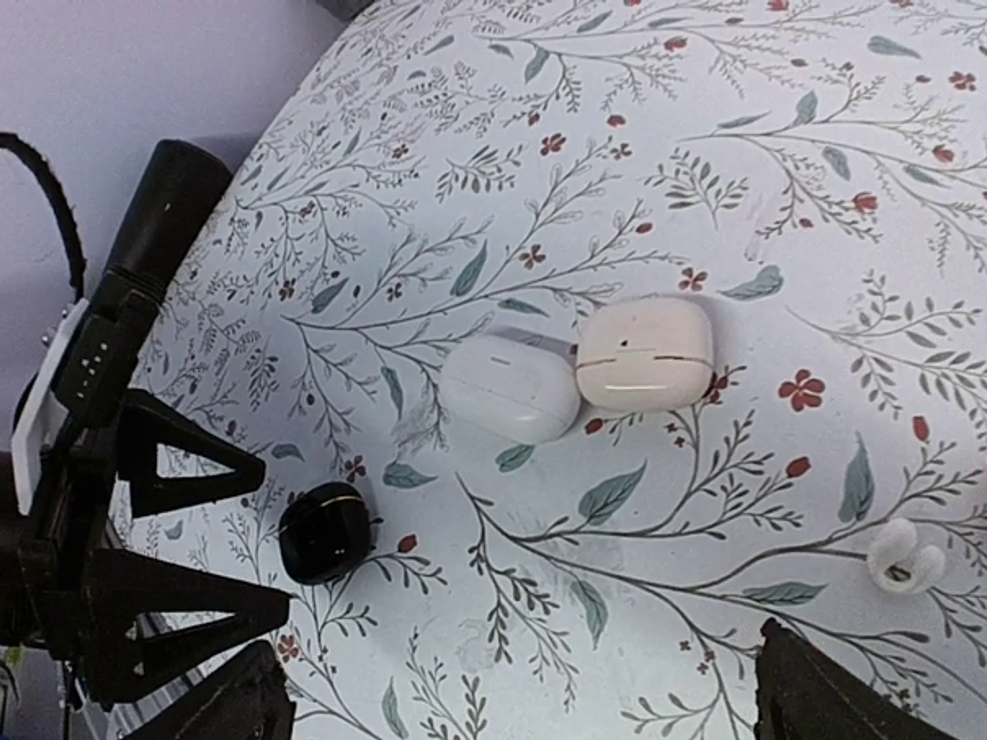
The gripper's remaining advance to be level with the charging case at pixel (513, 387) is 0.137 metres.
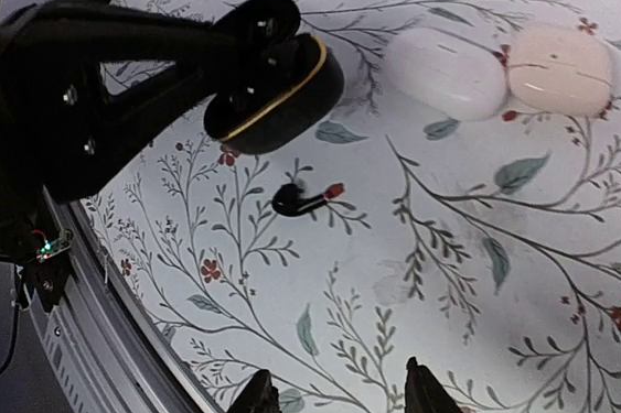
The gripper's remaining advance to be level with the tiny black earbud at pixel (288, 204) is 0.126 metres.
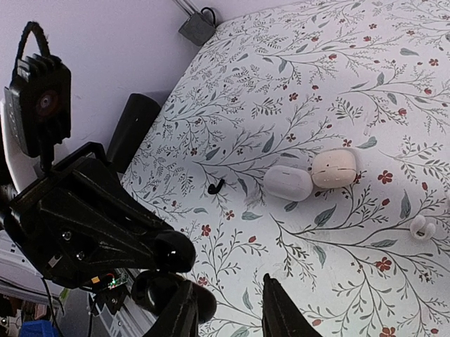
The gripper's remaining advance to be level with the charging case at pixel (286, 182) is 0.181 metres.
